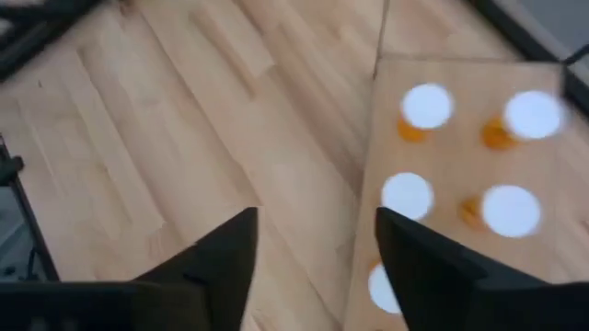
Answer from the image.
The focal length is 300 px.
From fingertips to the round white cap at <535, 113>, what's the distance in mm? Answer: 261 mm
